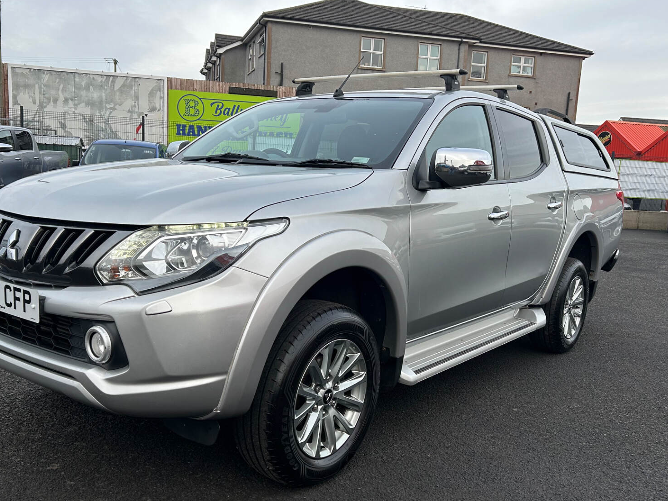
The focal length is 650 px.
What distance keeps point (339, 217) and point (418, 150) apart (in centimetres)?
79

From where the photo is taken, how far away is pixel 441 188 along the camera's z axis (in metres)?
3.36

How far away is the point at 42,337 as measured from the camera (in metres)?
2.46

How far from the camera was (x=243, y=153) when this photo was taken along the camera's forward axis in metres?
3.66

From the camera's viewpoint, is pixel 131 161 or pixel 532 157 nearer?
pixel 131 161

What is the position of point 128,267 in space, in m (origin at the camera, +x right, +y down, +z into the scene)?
(-0.73, 0.06, 2.31)

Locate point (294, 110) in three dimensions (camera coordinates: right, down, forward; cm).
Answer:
(-24, -87, 409)

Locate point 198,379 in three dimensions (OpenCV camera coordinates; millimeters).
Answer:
(-485, 460, 2307)

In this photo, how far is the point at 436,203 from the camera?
3.34 meters

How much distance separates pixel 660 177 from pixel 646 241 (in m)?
6.92

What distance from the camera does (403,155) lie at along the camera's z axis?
10.8 ft

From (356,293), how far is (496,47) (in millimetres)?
33463

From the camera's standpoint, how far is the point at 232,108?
24720mm

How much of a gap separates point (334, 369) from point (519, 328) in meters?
1.87

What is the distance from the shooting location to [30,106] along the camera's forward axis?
78.3 ft

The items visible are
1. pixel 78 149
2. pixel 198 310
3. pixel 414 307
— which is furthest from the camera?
pixel 78 149

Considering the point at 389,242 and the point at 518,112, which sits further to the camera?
the point at 518,112

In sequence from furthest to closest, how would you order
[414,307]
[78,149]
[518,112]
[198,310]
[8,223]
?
[78,149] → [518,112] → [414,307] → [8,223] → [198,310]

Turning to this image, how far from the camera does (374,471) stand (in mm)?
2967

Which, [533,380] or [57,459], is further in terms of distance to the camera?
[533,380]

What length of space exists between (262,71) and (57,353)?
30.2 meters

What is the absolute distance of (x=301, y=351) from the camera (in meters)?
2.55

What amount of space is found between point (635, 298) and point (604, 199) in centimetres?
271
